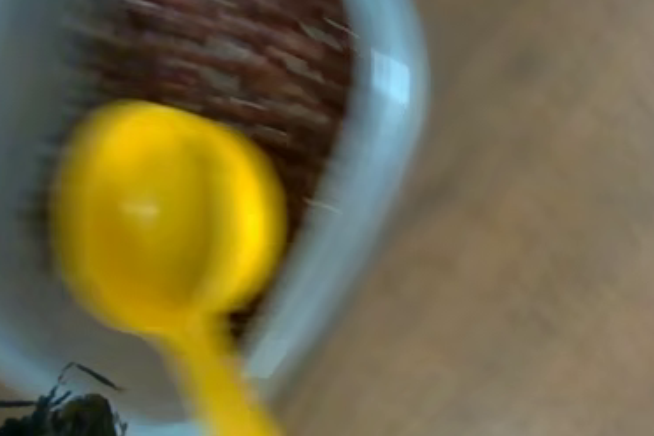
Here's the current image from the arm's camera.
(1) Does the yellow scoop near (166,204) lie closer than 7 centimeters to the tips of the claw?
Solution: No.
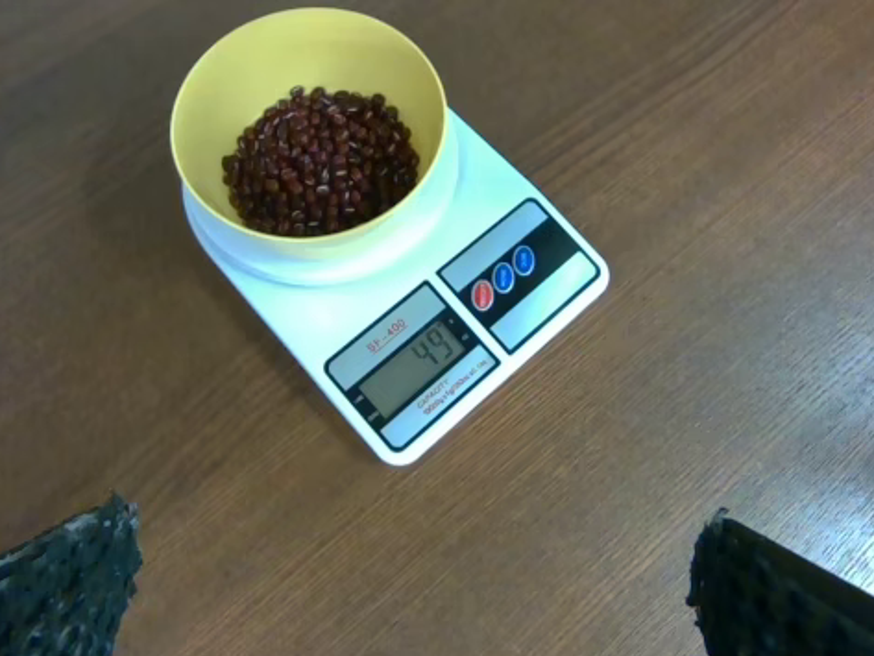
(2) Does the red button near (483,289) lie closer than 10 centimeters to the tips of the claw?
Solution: No.
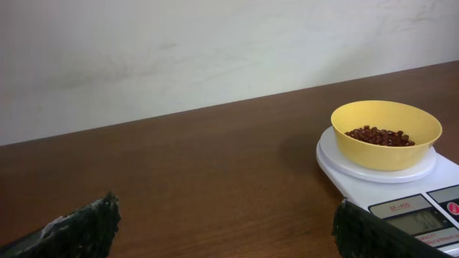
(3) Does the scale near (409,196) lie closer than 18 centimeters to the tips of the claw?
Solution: No.
